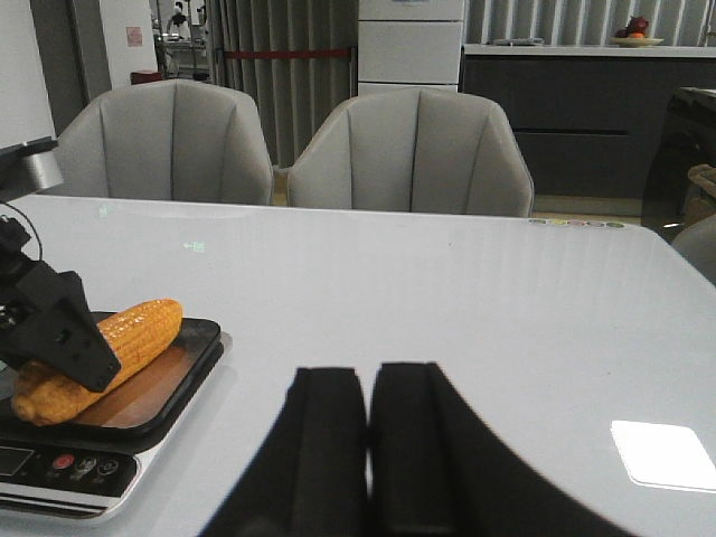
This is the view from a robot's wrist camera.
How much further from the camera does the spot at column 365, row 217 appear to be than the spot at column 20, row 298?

Approximately 55.3 centimeters.

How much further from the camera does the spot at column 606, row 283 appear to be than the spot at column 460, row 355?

Approximately 14.3 centimeters.

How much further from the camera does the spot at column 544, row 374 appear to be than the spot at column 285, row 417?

Approximately 37.1 centimeters.

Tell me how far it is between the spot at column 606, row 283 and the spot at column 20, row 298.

Approximately 58.0 centimeters.

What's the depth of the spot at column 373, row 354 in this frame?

Approximately 49.4 centimeters.

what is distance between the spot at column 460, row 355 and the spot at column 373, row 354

Approximately 7.8 centimeters.

